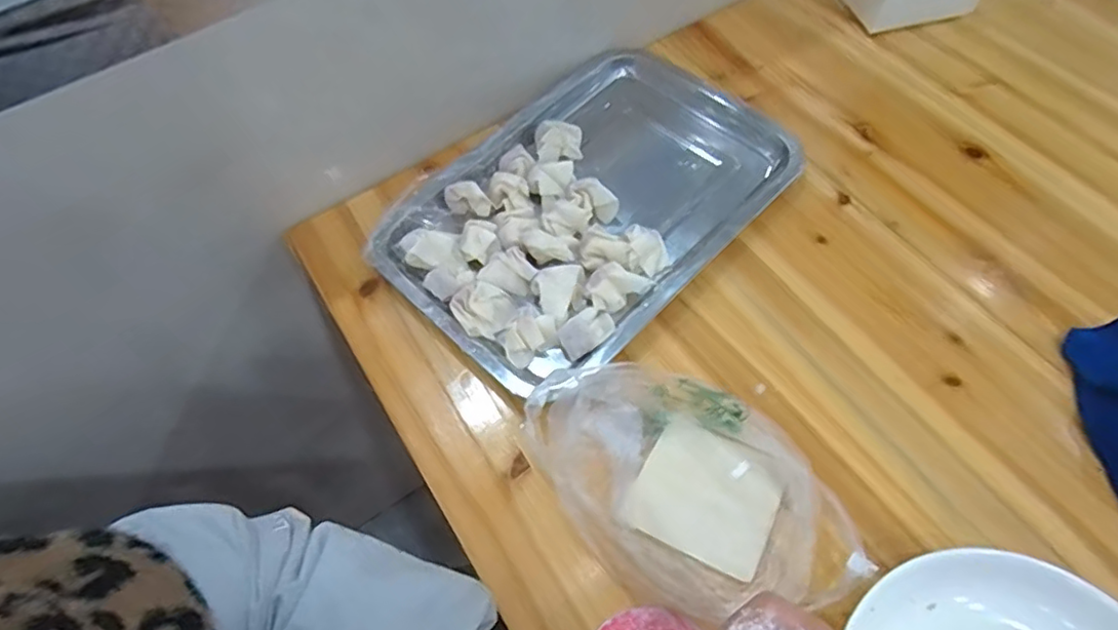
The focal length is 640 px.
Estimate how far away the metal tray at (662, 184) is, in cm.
49.7
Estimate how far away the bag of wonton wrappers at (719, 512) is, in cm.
38.0
